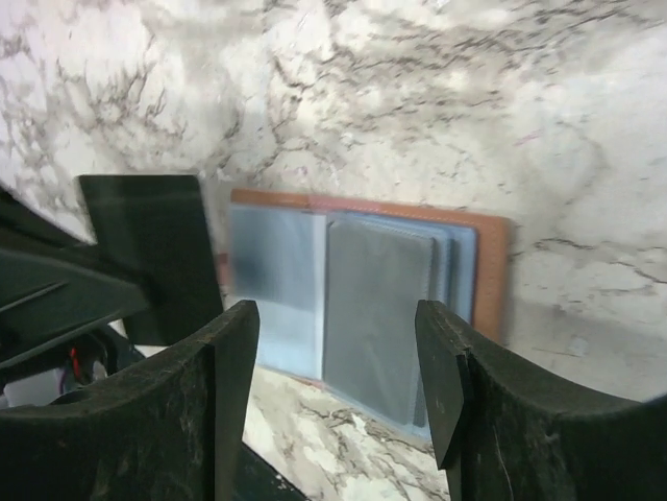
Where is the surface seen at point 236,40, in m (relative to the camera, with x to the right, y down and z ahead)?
(-0.053, -0.114, 0.249)

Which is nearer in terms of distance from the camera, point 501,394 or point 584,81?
point 501,394

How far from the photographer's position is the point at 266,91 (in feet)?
0.788

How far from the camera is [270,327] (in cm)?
25.4

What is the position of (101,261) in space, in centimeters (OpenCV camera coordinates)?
(-10.1, 0.5, 20.1)

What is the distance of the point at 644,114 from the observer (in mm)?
134

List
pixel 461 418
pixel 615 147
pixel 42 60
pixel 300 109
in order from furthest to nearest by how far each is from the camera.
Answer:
pixel 42 60
pixel 300 109
pixel 615 147
pixel 461 418

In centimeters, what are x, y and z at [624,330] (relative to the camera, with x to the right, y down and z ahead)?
(9.9, 2.7, 14.7)

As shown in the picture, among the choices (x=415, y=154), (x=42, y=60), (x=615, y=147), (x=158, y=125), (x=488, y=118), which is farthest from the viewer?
(x=42, y=60)

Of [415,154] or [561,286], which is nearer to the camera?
[561,286]

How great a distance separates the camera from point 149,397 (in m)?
0.075

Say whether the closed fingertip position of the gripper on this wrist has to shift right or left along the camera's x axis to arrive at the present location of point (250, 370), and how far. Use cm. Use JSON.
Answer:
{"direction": "left", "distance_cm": 2.6}

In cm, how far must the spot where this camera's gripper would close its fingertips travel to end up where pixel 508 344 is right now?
7.5

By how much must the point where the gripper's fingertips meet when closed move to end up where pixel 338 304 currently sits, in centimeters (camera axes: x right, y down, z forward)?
(0.1, 0.6, 6.8)

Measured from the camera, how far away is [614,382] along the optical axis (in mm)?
152

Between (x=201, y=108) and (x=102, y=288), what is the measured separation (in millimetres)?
132

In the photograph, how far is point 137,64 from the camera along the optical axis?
1.047 ft

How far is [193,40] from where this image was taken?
0.273m

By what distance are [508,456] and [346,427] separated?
0.192m

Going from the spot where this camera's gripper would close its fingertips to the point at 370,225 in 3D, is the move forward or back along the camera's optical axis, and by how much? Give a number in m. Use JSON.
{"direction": "forward", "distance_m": 0.047}

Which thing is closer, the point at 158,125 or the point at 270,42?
the point at 270,42

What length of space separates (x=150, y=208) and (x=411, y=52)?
124 mm

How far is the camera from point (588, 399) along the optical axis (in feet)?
0.214

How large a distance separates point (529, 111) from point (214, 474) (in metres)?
0.149

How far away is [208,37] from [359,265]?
16.5 centimetres

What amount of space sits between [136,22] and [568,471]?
1.163 feet

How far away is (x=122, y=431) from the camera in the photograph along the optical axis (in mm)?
63
